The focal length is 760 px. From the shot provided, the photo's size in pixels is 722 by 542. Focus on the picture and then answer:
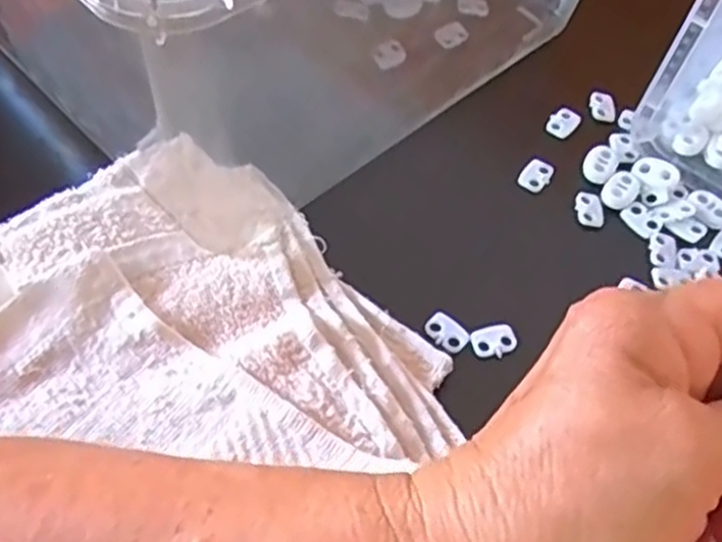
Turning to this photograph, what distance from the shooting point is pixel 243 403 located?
278 millimetres

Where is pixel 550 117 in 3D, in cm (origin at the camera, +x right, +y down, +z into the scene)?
(9.8, -7.9, 39.2)

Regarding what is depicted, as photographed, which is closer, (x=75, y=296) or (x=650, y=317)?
(x=650, y=317)

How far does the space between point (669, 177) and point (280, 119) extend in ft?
0.622

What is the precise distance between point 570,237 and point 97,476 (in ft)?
0.774

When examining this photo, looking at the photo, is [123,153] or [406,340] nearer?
[406,340]

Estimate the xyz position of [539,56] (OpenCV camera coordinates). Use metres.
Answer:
(0.097, -0.117, 0.412)

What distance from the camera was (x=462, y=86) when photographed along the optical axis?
1.300ft

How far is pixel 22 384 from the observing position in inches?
11.18

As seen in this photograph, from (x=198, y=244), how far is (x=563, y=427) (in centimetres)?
19.2

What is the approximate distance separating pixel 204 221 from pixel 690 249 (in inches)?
8.76

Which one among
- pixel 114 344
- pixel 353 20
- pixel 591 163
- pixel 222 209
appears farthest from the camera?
pixel 353 20

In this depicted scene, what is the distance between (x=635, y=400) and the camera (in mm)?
180

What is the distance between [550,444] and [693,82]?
0.888 ft

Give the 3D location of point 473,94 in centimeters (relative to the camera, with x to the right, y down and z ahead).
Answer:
(5.8, -9.2, 39.3)

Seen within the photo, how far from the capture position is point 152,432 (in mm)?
273

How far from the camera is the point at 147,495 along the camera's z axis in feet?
0.672

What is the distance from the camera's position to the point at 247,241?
0.327 metres

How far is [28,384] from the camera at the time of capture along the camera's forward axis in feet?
0.932

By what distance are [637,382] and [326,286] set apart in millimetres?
159

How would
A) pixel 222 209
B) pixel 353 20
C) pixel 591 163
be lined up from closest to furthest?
pixel 222 209, pixel 591 163, pixel 353 20

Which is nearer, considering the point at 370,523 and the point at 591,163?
the point at 370,523

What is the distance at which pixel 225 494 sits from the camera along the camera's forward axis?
203 mm
